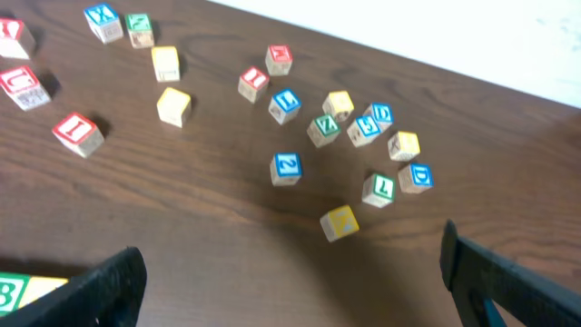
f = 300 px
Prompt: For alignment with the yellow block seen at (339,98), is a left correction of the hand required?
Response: no

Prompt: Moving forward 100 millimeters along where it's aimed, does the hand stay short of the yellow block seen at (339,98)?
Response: yes

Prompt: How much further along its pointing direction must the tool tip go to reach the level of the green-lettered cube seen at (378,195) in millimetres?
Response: 248 millimeters

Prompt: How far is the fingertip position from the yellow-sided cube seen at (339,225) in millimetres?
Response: 255 millimeters

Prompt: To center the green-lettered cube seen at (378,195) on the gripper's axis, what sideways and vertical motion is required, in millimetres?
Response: right: 112 millimeters; down: 121 millimeters

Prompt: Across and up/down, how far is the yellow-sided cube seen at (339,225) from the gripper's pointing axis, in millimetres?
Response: right: 59 millimeters; down: 137 millimeters

